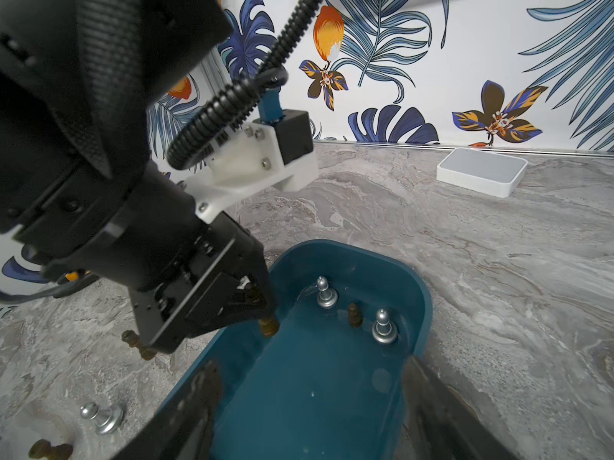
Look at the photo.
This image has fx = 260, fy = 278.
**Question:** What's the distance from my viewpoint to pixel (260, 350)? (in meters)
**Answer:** 0.29

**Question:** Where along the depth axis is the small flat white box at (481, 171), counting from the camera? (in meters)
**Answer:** 0.38

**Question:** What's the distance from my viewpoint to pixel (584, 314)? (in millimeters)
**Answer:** 234

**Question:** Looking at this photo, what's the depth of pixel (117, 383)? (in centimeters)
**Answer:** 31

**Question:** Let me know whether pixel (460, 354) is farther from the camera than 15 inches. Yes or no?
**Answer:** no

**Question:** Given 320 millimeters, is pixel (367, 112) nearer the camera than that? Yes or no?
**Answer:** no

